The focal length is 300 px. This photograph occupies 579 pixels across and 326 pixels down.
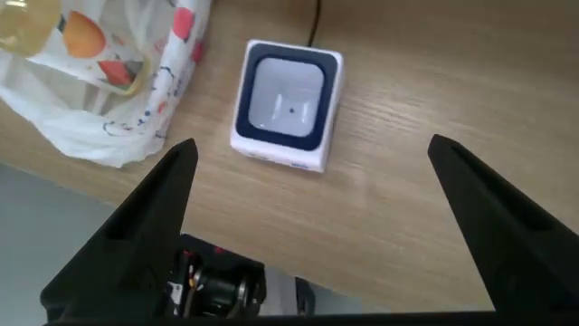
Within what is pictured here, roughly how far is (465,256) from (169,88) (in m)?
0.346

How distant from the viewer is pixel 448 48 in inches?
12.78

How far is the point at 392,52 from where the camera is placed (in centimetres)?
33.3

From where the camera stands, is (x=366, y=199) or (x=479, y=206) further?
(x=366, y=199)

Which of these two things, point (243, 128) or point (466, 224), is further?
point (243, 128)

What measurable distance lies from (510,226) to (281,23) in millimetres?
339

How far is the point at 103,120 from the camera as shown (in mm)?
291

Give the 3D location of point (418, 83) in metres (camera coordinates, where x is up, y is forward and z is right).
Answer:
(0.086, 0.326, 0.143)

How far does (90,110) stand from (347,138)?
0.316 m

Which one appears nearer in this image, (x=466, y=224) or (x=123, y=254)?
(x=123, y=254)

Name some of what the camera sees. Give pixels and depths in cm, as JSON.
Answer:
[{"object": "scanner", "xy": [289, 103], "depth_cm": 28.0}, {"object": "bag", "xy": [99, 93], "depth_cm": 36.6}]

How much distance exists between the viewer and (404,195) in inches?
12.51

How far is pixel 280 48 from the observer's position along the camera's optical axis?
0.278 metres

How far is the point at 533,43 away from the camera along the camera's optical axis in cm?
31.3

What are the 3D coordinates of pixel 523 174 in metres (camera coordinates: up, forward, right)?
(-0.012, 0.304, 0.242)

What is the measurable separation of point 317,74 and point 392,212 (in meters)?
0.165

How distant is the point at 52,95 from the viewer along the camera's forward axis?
0.333 meters

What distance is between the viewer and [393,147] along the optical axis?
323 millimetres
